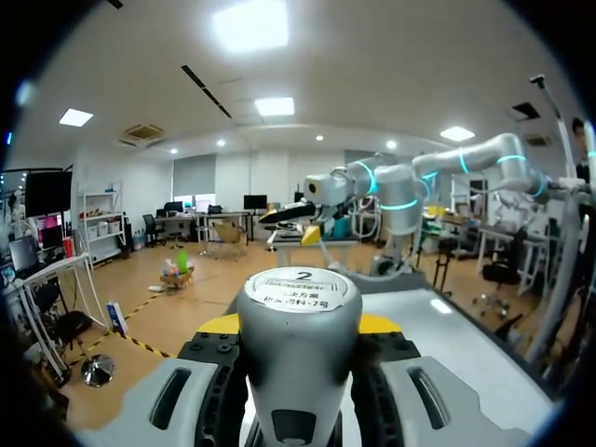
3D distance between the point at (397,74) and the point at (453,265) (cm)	321
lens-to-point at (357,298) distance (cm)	7
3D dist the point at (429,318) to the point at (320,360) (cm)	50
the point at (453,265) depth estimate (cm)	278
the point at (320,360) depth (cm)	6
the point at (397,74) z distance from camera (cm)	163
